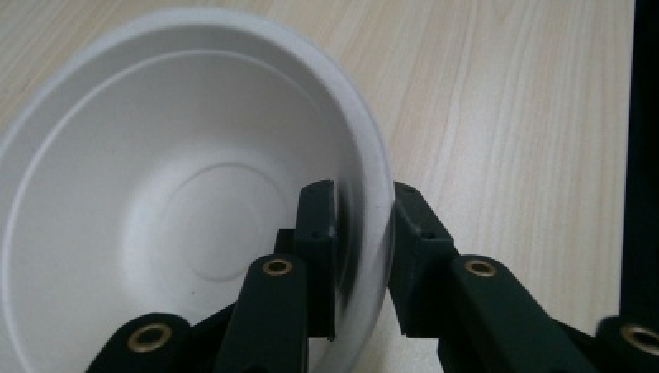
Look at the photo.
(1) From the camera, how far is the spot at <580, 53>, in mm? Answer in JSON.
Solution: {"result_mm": 186}
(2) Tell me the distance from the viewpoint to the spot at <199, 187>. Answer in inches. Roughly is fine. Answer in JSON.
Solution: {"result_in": 6}
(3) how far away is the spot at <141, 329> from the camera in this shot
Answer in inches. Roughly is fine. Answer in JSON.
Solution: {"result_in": 2}
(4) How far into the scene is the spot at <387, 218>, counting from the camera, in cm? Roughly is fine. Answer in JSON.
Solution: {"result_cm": 9}
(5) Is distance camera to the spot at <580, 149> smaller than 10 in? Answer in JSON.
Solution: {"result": true}
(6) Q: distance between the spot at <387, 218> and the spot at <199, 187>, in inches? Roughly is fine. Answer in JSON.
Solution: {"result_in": 4}
